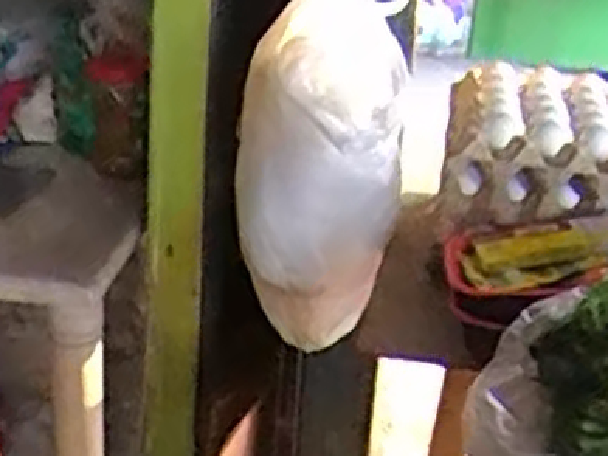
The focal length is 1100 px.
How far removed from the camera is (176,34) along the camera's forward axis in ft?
4.238

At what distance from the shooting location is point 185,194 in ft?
4.414

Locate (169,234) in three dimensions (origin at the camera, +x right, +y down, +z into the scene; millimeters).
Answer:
(-169, 9, 1374)

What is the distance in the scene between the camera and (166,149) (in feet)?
4.379

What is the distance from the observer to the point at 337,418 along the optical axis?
136.9 cm

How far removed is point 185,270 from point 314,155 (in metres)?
0.420

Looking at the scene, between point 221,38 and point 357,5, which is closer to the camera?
point 357,5

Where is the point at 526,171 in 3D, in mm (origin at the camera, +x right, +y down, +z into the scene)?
(206, -52, 1030)

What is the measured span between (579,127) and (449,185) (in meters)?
0.145

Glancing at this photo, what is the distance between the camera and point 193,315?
1437 mm

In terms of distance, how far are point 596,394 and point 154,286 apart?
2.645 ft

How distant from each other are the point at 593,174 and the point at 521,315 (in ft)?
0.654

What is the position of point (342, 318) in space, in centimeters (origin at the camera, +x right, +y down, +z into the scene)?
(3.9, 9.3, 112.8)

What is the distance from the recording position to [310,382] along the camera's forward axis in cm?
136.3

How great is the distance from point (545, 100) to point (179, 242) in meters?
0.501

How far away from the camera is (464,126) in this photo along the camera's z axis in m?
1.093

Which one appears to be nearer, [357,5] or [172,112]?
[357,5]

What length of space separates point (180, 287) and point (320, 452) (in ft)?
0.916

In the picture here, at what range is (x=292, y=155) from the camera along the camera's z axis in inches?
42.19

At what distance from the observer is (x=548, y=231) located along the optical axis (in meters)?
1.011

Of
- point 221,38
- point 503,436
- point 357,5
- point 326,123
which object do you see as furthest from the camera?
point 221,38

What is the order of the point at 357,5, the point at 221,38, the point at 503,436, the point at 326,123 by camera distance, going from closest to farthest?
the point at 503,436
the point at 326,123
the point at 357,5
the point at 221,38

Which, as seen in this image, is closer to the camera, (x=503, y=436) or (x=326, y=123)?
(x=503, y=436)
